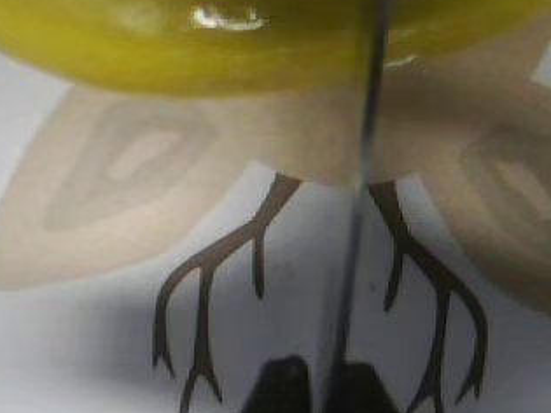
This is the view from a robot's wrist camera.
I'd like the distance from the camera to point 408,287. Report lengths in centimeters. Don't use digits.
Eighteen centimetres.
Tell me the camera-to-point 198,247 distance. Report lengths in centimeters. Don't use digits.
Eighteen centimetres.
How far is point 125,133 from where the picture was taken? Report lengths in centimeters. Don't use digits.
Eighteen centimetres.
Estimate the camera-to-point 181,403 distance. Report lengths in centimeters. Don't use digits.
Eighteen centimetres.
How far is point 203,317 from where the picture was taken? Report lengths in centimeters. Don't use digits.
Eighteen centimetres.
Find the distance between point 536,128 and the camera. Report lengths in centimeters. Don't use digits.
Seventeen centimetres.
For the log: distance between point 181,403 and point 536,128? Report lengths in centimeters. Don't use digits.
Nine centimetres.
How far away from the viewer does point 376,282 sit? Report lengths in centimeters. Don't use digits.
Eighteen centimetres.
